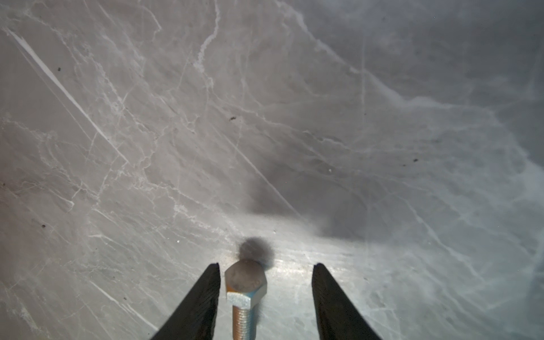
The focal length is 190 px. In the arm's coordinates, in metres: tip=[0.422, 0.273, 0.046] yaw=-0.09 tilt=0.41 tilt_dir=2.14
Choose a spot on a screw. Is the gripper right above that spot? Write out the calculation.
Screw: at (246, 290)
Where the gripper would land: (275, 243)
Gap right in the picture: about -0.011 m
Gap up in the picture: about -0.015 m
Picture right, in the arm's axes = (cos(yaw), sin(yaw)) = (cos(-0.09), sin(-0.09)) = (0.996, -0.090)
Picture up, in the arm's axes = (-sin(yaw), cos(yaw)) = (0.090, 0.996)
Move = gap right * picture right + gap up * picture up = -0.011 * (0.996, -0.090) + (-0.015) * (0.090, 0.996) = (-0.012, -0.014) m
Target = tip + move = (0.422, 0.273) + (-0.012, -0.014) = (0.410, 0.259) m
Distance to move = sqrt((-0.012)^2 + (-0.014)^2) = 0.018 m
Lined up (within 0.02 m)? 0.018 < 0.02, so yes
